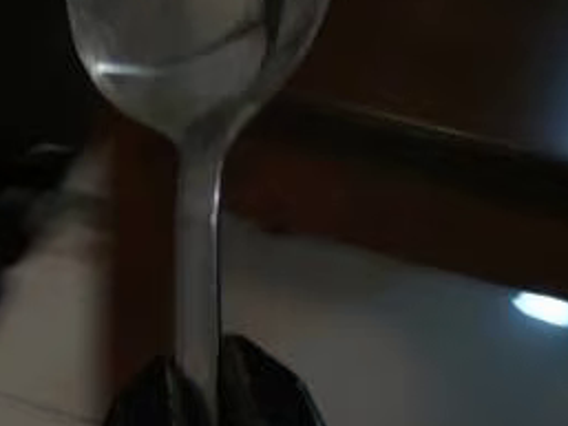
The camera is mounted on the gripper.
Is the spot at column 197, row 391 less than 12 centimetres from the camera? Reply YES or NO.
YES
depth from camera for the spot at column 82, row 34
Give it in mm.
~137 millimetres
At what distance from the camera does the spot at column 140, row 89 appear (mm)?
~132 millimetres
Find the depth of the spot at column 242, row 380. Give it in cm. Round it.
~9 centimetres
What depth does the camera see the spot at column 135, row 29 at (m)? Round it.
~0.13 metres
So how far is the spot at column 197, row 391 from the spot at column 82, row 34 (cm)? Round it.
~6 centimetres
